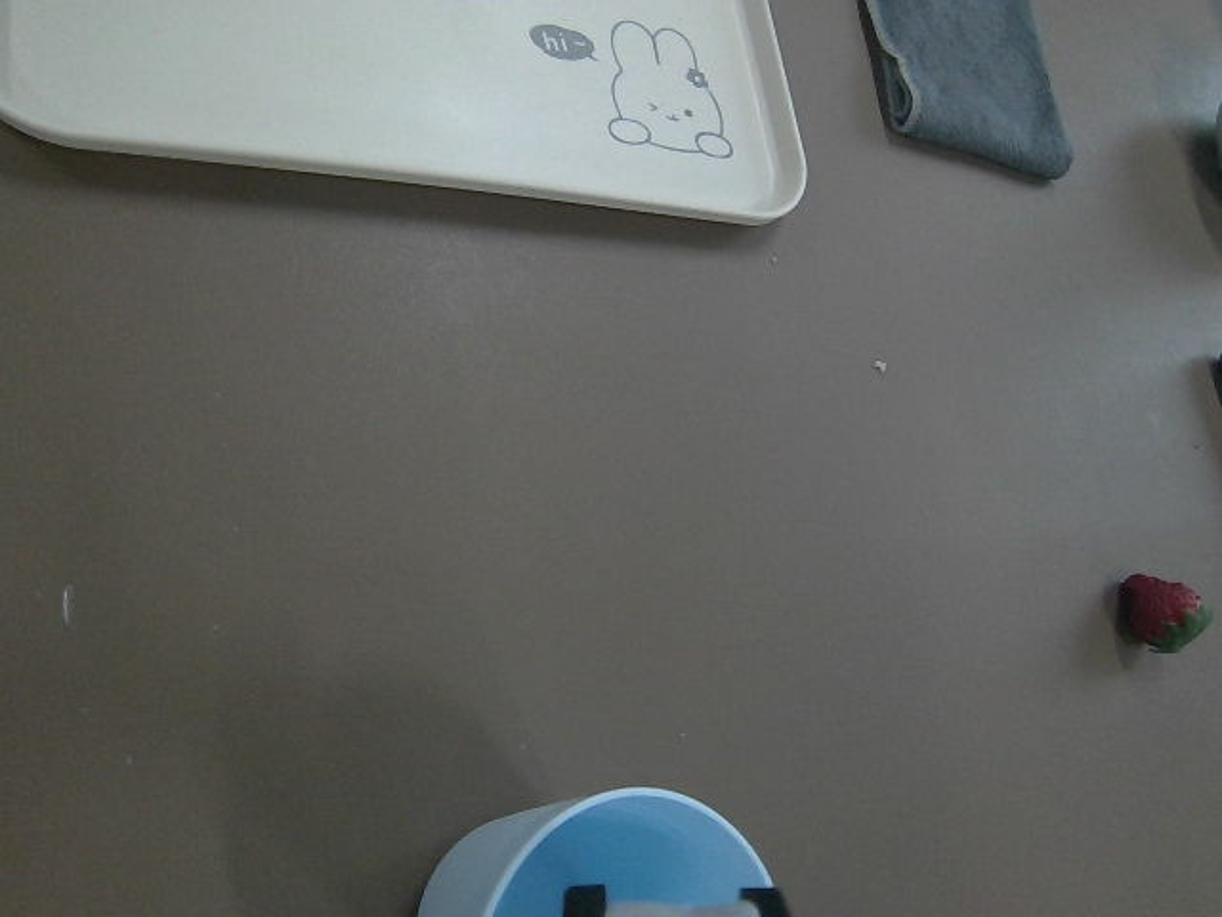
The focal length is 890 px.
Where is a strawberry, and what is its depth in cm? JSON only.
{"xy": [1161, 614], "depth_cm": 39.3}
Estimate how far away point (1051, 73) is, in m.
0.521
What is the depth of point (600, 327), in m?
0.331
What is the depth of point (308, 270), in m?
0.288
